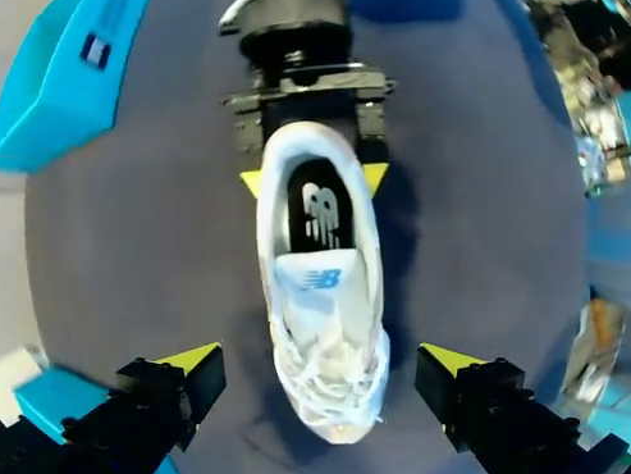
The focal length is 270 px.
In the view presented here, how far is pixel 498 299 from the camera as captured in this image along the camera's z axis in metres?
0.247

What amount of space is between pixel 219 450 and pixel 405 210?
40.5cm

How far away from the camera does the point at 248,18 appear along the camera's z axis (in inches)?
4.44

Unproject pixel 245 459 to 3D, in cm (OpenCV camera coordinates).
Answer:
(-10.4, 31.6, 28.1)

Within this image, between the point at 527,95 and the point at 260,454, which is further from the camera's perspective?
the point at 260,454

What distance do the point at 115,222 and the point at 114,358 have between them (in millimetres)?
203

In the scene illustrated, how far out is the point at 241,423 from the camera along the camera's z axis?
0.278 meters

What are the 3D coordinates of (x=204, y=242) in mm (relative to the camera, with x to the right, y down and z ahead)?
(-119, 6, 272)

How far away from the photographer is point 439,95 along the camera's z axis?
0.804ft

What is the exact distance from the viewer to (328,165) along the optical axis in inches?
8.65

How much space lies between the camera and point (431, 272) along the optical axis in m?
0.253

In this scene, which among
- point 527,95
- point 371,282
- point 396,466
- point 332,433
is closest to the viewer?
point 371,282

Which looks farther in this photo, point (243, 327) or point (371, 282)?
point (243, 327)

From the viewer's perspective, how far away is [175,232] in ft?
0.900

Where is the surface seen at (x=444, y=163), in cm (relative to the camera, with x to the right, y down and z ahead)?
(13.2, -7.6, 24.8)

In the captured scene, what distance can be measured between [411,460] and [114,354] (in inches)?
17.87

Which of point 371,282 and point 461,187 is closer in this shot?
point 371,282

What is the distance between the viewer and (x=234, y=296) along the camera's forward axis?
0.889 ft

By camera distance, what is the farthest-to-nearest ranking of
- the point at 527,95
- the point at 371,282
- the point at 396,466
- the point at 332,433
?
the point at 396,466 → the point at 527,95 → the point at 332,433 → the point at 371,282

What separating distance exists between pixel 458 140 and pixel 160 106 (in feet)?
1.157

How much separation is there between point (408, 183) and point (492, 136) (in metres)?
0.122

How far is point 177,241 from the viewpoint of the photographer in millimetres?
275

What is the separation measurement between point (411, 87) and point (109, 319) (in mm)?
485
